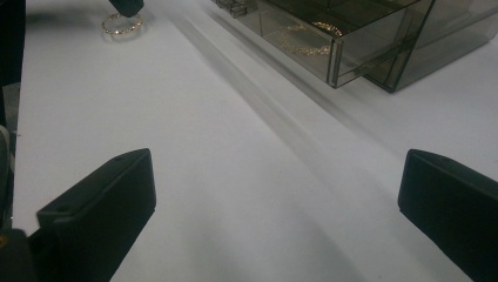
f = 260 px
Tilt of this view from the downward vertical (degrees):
42
